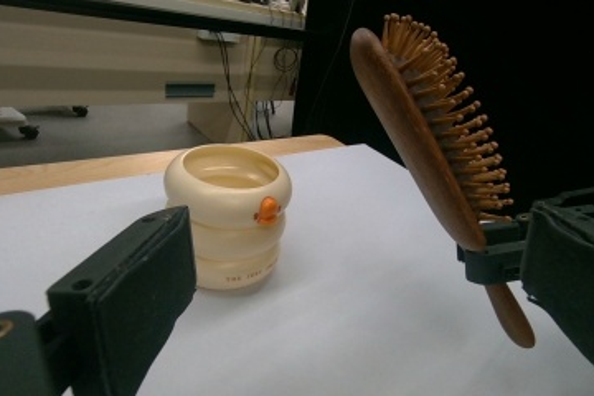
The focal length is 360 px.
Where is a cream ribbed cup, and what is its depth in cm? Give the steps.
Pixel: (226, 179)
Edges: (211, 146), (261, 277)
Span in pixels = sqrt((261 - 211)**2 + (277 - 146)**2) = 140 px
Actual span ~ 12.3 cm
Distance = focal length * actual span / span in pixels = 360 * 12.3 / 140 = 31.6 cm
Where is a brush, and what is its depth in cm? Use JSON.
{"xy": [403, 63], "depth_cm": 15.9}
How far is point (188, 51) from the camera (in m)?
1.411
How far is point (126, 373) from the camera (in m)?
0.064
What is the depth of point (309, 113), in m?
1.598
